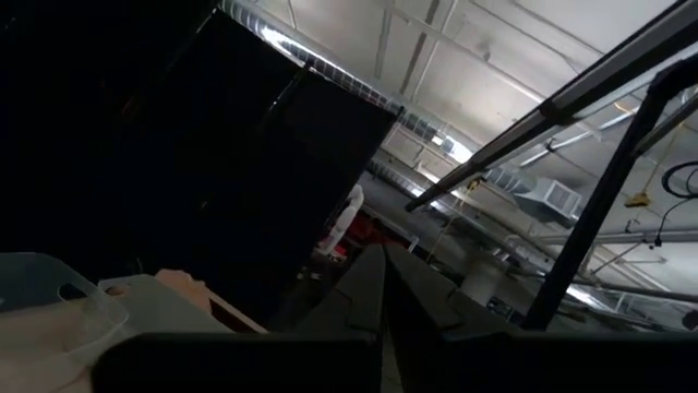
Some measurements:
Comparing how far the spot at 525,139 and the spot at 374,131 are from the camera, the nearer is the spot at 374,131.
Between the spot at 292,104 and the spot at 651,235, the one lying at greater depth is the spot at 651,235.
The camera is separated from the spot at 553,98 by 7 feet.
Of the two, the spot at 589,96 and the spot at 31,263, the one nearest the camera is the spot at 31,263.
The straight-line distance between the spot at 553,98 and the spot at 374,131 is 4 feet.
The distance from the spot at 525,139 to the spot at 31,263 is 8 feet.
